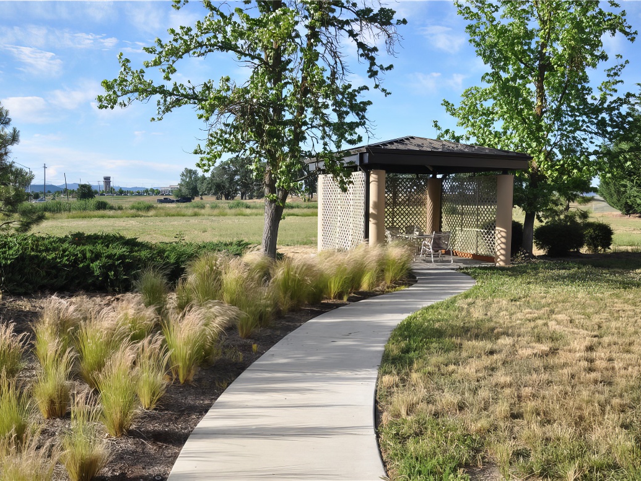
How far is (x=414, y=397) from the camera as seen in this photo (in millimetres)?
4560

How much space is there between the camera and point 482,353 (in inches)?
237

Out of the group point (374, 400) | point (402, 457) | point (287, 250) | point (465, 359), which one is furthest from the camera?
point (287, 250)

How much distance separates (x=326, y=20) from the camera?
1099cm

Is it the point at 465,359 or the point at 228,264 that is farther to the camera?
the point at 228,264

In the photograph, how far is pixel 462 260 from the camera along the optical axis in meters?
15.7

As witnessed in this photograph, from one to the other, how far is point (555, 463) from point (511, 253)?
14510 mm

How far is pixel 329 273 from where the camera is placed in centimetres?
902

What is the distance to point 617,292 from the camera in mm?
10241

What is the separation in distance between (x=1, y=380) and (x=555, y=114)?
15.7 m

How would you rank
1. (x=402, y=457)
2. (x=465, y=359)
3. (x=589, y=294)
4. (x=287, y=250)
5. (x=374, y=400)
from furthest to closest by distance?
1. (x=287, y=250)
2. (x=589, y=294)
3. (x=465, y=359)
4. (x=374, y=400)
5. (x=402, y=457)

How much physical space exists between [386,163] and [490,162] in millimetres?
2910

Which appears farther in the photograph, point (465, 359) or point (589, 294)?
point (589, 294)

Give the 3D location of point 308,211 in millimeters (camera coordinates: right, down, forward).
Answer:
(-1190, -2965, 52900)

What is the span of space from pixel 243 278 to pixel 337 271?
6.88 feet

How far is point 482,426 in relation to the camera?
407 cm

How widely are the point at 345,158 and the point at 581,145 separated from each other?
7.47 m

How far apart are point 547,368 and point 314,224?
31.2 meters

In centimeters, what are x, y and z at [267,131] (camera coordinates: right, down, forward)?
(-103, -210, 1012)

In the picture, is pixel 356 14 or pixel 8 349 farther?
pixel 356 14

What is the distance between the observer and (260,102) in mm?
10008

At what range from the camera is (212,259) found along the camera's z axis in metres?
8.47

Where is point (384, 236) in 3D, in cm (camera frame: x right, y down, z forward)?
(174, -11, 1422)
